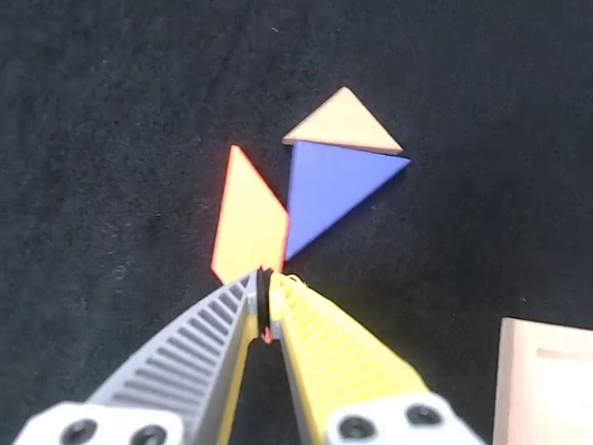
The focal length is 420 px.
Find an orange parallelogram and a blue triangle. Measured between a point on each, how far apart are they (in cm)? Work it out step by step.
Orange parallelogram: at (248, 218), depth ≈ 16.0 cm
Blue triangle: at (329, 190), depth ≈ 16.6 cm
Difference in the image plane ≈ 3.3 cm
Depth difference = 16.6 − 16.0 = 0.6 cm
Straight-line distance = √(difference in the image plane² + depth difference²) = √(3.3² + 0.6²) = 3.4 cm
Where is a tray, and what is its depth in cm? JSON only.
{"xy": [547, 380], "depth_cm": 17.3}
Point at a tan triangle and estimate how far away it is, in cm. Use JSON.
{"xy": [343, 125], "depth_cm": 17.0}
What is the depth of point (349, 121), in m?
0.171
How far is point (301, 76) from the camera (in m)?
0.178
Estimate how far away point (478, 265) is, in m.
0.178
